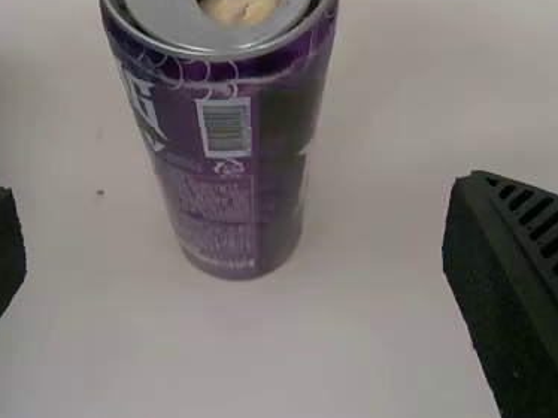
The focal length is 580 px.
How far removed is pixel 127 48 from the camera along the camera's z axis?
0.427 ft

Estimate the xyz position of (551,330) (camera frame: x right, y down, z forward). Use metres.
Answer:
(0.036, 0.016, 0.080)

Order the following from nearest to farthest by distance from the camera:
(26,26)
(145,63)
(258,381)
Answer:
(145,63) → (258,381) → (26,26)

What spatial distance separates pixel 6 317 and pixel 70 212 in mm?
52

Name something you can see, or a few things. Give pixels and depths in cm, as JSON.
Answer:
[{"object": "purple can", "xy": [230, 121], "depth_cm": 14.2}]

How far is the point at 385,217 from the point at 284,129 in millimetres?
136

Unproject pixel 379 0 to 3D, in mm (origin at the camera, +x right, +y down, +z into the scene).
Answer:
(59, -123, 332)

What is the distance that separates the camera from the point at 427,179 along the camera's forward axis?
0.287 metres

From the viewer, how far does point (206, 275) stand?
263 millimetres

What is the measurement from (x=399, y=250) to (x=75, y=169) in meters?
0.159

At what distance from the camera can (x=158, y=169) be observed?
18.3 cm

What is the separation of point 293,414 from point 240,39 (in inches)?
6.57

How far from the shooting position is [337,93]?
30.5 centimetres

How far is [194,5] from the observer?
0.129m

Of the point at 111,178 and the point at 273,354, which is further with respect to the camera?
the point at 111,178

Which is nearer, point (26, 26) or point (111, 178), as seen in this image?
point (111, 178)

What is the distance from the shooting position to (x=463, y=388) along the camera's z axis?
24.9 cm

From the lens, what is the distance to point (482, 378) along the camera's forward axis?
0.251 metres
